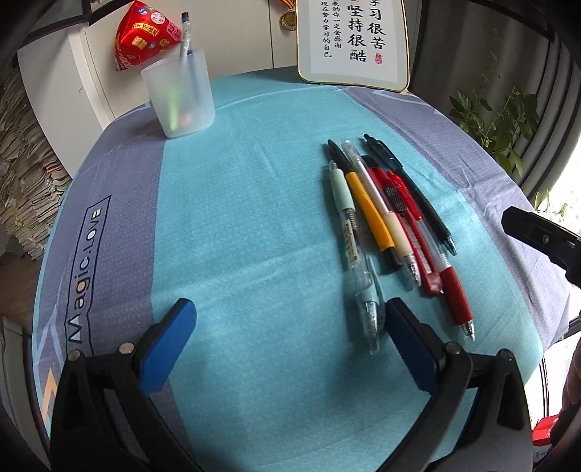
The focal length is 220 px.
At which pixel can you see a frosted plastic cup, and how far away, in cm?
[180, 97], 18.1 cm

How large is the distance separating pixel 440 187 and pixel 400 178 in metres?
0.044

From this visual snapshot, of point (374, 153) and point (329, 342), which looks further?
point (374, 153)

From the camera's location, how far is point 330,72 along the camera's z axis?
0.932 ft

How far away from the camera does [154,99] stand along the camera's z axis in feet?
0.573

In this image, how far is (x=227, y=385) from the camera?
0.091 m

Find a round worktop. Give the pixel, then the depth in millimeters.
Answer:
(120,174), 191 millimeters

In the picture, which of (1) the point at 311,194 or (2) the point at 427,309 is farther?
(1) the point at 311,194

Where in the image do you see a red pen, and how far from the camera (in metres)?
(453, 286), 0.107 metres

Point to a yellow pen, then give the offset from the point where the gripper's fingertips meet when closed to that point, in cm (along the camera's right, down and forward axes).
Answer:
(370,214), offset (5.0, -4.9, 0.5)

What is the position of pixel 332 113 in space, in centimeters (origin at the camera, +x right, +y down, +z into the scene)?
(4.9, -14.8, 23.4)

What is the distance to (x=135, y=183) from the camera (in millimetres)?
180

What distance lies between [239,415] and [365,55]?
45.4cm

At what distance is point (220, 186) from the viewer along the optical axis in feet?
0.551

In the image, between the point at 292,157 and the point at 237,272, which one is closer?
the point at 237,272

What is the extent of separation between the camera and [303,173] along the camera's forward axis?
0.173 meters

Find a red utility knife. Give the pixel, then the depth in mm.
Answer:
(406, 217), 138 mm

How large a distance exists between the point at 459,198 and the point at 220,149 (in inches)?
9.05

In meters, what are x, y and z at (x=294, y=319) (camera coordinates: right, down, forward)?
(0.001, 0.043, 0.111)

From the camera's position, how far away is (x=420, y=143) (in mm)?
203

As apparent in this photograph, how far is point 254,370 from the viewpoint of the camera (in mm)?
96

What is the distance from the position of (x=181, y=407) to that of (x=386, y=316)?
12.1 cm

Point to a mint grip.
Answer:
[342, 192]
